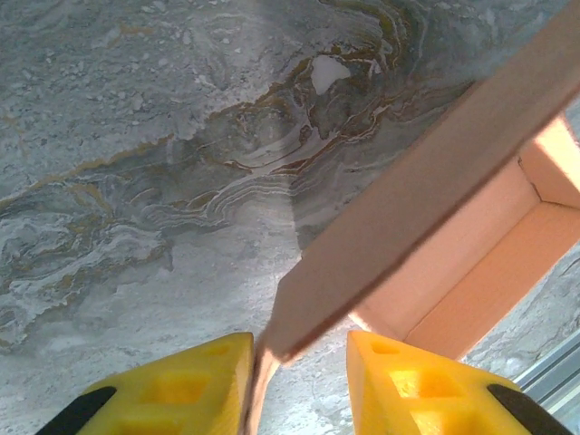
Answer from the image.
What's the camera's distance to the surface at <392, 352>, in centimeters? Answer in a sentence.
The camera is separated from the surface at <392, 352> by 7.7 cm.
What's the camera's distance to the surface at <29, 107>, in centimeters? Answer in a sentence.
The camera is separated from the surface at <29, 107> by 15.7 cm.
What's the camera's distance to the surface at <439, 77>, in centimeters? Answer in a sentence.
The camera is separated from the surface at <439, 77> by 20.6 cm.
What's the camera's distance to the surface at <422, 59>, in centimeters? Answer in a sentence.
The camera is separated from the surface at <422, 59> by 20.0 cm.
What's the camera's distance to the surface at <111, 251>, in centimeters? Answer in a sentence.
The camera is separated from the surface at <111, 251> by 18.4 cm.
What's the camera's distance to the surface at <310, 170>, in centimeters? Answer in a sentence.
The camera is separated from the surface at <310, 170> by 20.0 cm.
